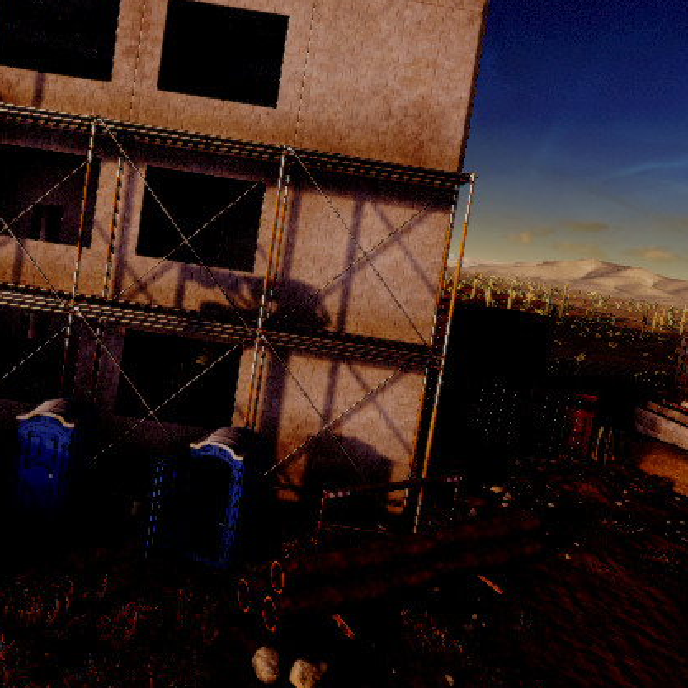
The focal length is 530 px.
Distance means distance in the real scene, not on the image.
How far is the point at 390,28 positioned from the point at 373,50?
0.64m

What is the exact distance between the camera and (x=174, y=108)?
12155 millimetres

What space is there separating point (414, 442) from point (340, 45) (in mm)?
9786

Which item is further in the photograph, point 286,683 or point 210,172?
point 210,172

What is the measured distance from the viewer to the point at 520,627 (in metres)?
10.2

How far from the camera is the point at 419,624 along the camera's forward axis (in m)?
9.57

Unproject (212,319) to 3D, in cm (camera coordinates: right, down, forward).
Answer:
(-307, -61, 1214)

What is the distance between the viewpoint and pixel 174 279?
1277 centimetres

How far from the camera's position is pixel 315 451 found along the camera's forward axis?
44.3 feet

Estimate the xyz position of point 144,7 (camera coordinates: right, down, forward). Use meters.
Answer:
(-4.76, -8.01, 11.78)

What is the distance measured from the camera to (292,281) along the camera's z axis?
506 inches

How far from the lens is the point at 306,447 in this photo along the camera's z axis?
1349 cm

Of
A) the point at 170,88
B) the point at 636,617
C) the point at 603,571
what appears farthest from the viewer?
the point at 170,88

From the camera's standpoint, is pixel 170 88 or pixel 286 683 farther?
pixel 170 88

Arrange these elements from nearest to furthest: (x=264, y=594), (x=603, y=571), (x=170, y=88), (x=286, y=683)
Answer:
(x=286, y=683)
(x=264, y=594)
(x=603, y=571)
(x=170, y=88)

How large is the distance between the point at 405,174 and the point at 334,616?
9.03 meters

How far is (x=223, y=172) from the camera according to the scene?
1241cm

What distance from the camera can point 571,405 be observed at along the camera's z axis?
811 inches

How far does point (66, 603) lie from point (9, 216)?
16949 millimetres

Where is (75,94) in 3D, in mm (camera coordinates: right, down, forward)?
(-6467, -5989, 12044)

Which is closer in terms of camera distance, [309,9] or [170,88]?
[309,9]

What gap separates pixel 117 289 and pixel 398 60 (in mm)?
8788

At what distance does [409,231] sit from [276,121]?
4.19 m
